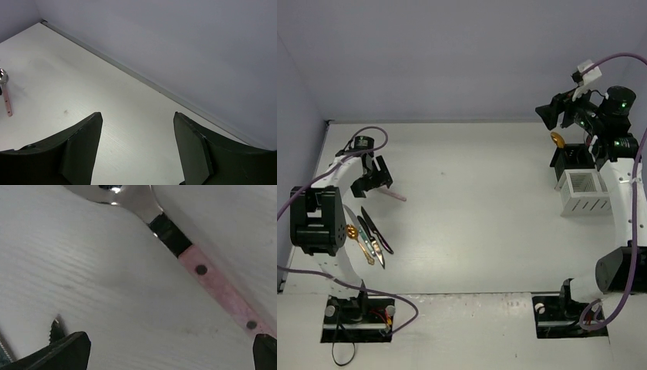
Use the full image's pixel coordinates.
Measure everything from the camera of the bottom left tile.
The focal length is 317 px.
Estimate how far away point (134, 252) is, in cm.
16.6
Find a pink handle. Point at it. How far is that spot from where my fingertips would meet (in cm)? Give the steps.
Where the fingertips would meet: pixel (170, 339), depth ≈ 14.9 cm
Pink handle: pixel (221, 292), depth ≈ 17.7 cm
Forward = object depth - fingertip depth = 17.7 - 14.9 = 2.8 cm
Right of the fingertips ≈ 2.8 cm
Down from the fingertips ≈ -2.3 cm
Distance = √(forward² + right² + down²) = √(2.8² + 2.8² + (-2.3)²) = 4.6 cm
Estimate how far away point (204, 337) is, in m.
0.193
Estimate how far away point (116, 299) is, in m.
0.179
